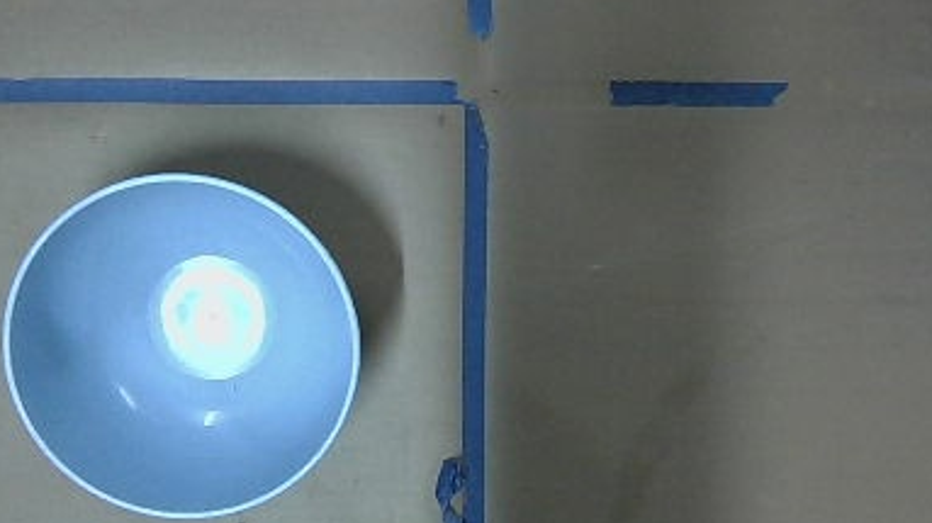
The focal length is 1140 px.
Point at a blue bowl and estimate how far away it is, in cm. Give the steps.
Position in the image: (181, 322)
Endpoints: (3, 345), (358, 345)
Size in pixels = 358 - 3 = 355 px
Real size ≈ 13.3 cm
Depth = focal length × real size / size in pixels = 1140 × 13.3 / 355 = 42.7 cm
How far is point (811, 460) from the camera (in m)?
0.492
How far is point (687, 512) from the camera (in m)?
0.495
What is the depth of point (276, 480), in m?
0.440
